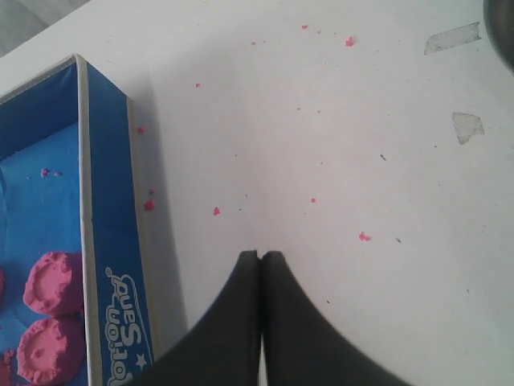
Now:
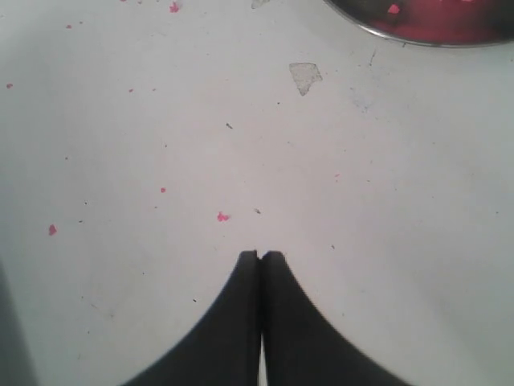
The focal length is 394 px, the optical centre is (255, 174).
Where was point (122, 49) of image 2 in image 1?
[296, 71]
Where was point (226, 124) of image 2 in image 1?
[381, 155]
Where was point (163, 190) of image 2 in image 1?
[313, 200]
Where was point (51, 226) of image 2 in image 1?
[216, 208]
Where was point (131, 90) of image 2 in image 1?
[298, 108]
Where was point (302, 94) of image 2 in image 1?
[461, 143]
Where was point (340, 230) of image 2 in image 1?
[478, 277]
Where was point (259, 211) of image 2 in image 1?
[399, 240]
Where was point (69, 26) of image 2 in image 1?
[253, 44]
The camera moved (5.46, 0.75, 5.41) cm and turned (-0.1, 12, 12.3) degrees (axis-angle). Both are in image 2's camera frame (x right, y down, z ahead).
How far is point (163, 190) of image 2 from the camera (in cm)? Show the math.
Same point in image 1: (313, 200)
Lens distortion: small
Corrected for the turn = (313, 200) rotated by (0.1, -12, -12.3) degrees = (235, 195)
Shift in x = 235 - 163 = 72 px
Pixels from centre = 235 - 255 = -20 px
Depth = (focal length * move right - pixels from centre * move ahead) / shift = (394 * 5.46 - (-20) * 5.41) / 72 = (2151.24 - (-108.2)) / 72 = 2259.44 / 72 = 31.4 cm
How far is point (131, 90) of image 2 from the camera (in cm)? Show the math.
Same point in image 1: (298, 108)
Lens distortion: small
Corrected for the turn = (298, 108) rotated by (0.1, -12, -12.3) degrees = (201, 108)
Shift in x = 201 - 131 = 70 px
Pixels from centre = 201 - 255 = -54 px
Depth = (focal length * move right - pixels from centre * move ahead) / shift = (394 * 5.46 - (-54) * 5.41) / 70 = (2151.24 - (-292.14)) / 70 = 2443.38 / 70 = 34.9 cm
